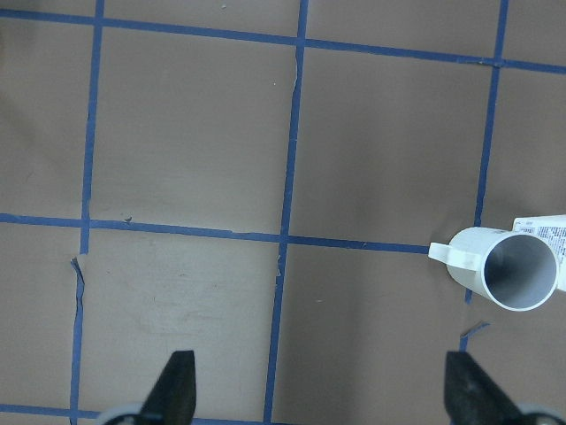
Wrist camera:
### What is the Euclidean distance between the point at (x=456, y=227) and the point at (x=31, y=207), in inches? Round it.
Approx. 21 in

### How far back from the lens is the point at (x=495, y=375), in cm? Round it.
Approx. 53 cm

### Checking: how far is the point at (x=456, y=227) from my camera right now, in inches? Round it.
Approx. 20 in

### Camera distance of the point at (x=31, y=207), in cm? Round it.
Approx. 49 cm

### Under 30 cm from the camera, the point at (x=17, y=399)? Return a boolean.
False

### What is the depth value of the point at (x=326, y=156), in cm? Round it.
Approx. 50 cm

